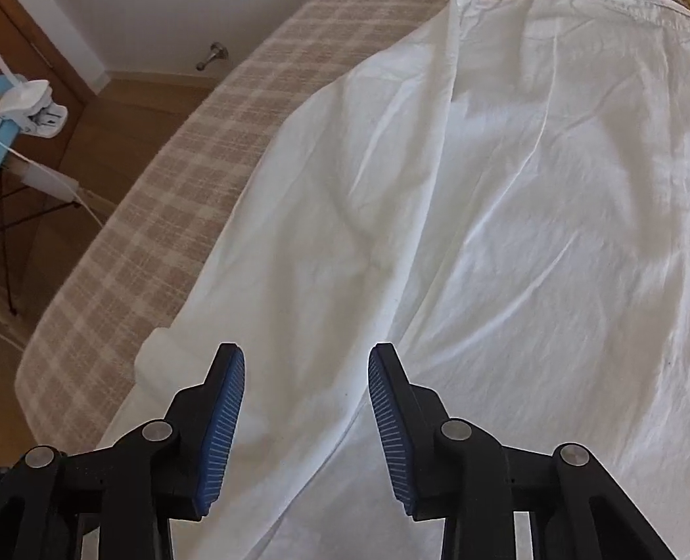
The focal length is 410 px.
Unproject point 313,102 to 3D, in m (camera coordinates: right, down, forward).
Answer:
(-0.019, -0.113, 0.239)

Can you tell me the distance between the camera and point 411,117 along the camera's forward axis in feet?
0.700

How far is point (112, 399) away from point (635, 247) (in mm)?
305

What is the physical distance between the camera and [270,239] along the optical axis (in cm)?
22.4

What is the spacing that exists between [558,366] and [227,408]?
0.133 metres

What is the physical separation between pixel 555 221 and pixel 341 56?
220mm

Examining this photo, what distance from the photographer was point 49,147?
3.240ft

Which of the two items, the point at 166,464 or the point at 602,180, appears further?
the point at 602,180

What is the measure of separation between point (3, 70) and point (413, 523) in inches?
21.73

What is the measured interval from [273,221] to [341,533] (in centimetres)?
16.7

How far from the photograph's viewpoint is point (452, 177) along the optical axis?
0.653ft

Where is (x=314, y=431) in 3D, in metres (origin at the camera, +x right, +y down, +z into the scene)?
(-0.012, 0.067, 0.168)

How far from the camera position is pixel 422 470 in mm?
71

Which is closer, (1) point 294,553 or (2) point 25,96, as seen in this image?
(1) point 294,553

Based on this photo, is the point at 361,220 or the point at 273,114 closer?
the point at 361,220

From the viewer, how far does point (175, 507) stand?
6.4 centimetres

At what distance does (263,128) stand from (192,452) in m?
0.255

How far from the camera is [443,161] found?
0.668ft

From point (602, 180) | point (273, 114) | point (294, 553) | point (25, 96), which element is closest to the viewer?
point (294, 553)

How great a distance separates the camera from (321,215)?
0.213 metres

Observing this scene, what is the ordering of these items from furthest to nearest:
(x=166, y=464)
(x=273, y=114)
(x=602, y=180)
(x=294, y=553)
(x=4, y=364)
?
(x=4, y=364) > (x=273, y=114) > (x=602, y=180) > (x=294, y=553) > (x=166, y=464)

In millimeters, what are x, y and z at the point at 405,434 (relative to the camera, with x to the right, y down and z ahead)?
(13, 33, 81)

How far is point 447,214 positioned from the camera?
0.631ft
